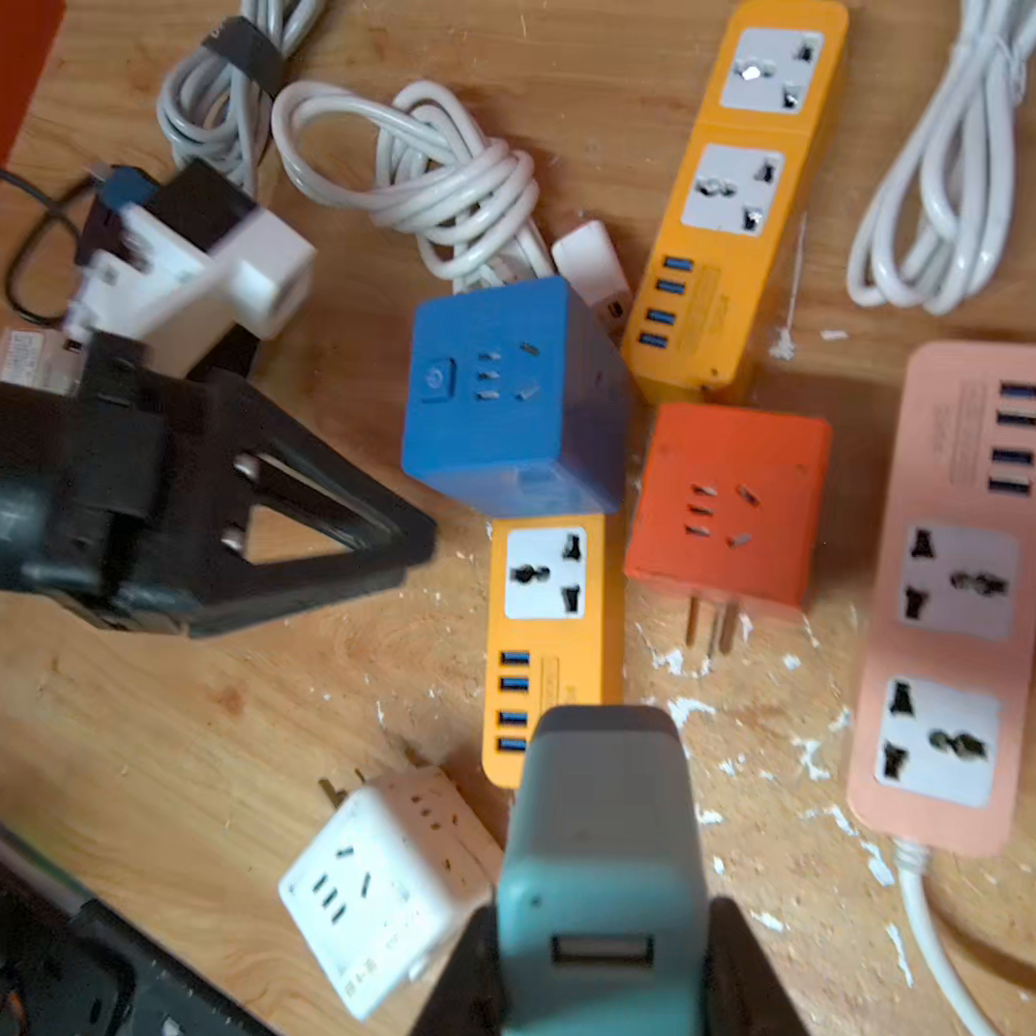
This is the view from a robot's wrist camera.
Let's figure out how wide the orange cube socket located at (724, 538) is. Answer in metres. Just about 0.058 metres.
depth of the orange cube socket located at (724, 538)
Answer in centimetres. 21.3 centimetres from the camera.
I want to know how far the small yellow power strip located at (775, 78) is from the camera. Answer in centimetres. It's 26.6 centimetres away.
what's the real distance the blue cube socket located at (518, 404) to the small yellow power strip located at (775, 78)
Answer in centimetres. 17.9 centimetres or so.
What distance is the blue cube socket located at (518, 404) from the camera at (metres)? The depth is 0.206 metres.
